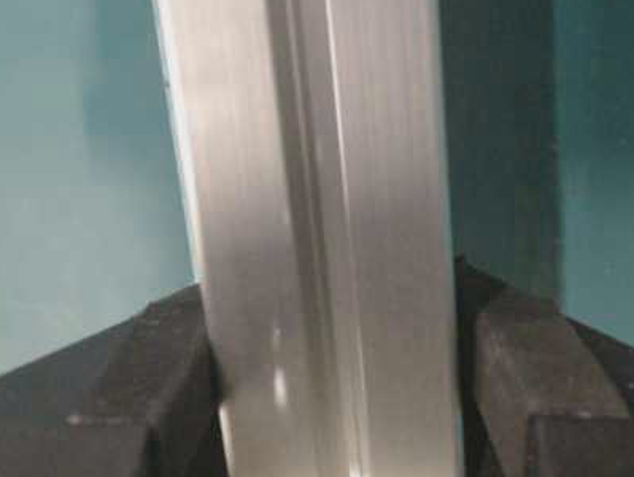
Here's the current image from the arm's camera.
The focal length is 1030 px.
Input: Is it more than 10 in from the camera to the rail located at (318, 229)?
Output: no
Input: How much deeper does the point at (59, 38) sit in the image than the point at (417, 244)? In inches, please.
Output: approx. 2.0 in
Input: Is the point at (571, 153) more distant from the camera than 9 in?
Output: no
Input: distance from camera to the point at (81, 175)? In inches, please.
Output: approx. 7.1 in
Input: Is it more than 7.7 in from the camera to the point at (262, 24)?
Output: no
Input: How far does the point at (334, 358) lie from the point of view of this shot? In inches, please.
Output: approx. 5.1 in
Input: Find the real distance, not the image one, between the point at (81, 175) and the rail located at (318, 229). In inches, please.
Output: approx. 2.8 in
